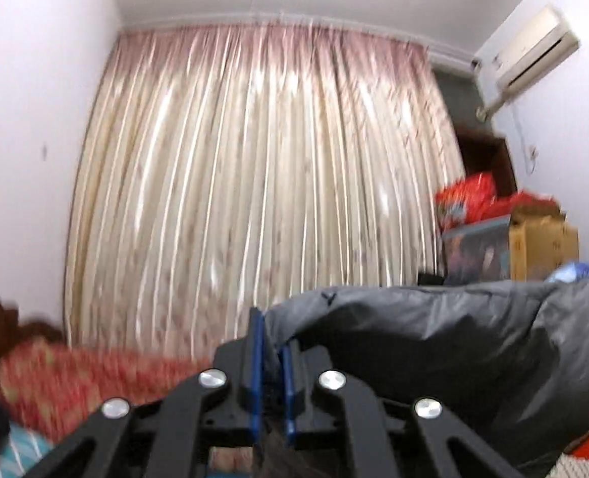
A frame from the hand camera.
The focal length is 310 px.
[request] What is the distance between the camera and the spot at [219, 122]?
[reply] around 1570 mm
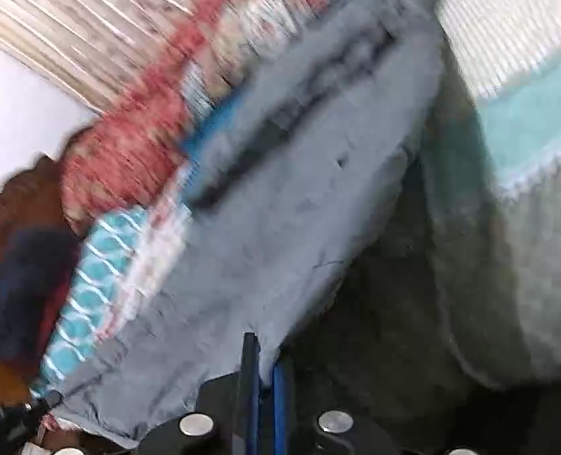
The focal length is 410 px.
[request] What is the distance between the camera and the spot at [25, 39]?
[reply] around 1476 mm
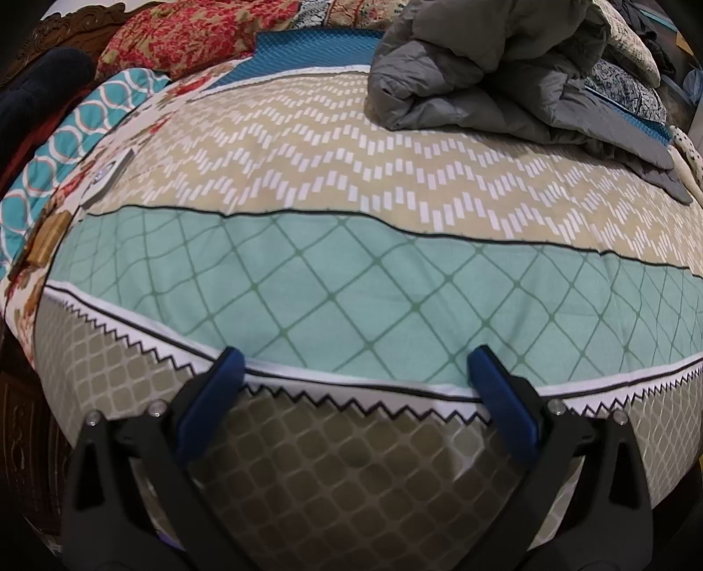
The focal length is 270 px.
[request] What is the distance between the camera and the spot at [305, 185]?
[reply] around 151 mm
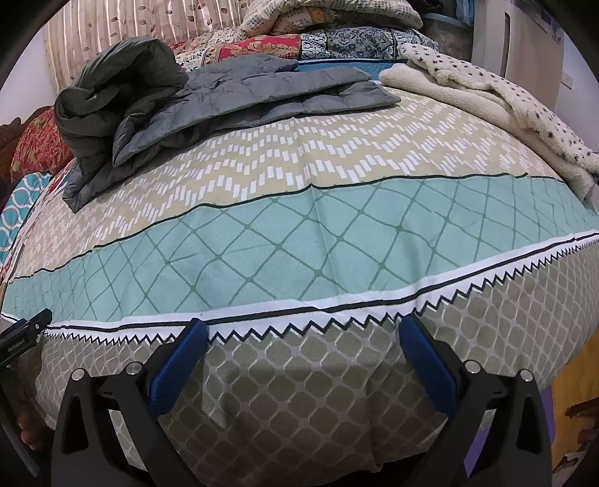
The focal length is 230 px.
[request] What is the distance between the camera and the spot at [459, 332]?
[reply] around 87 mm
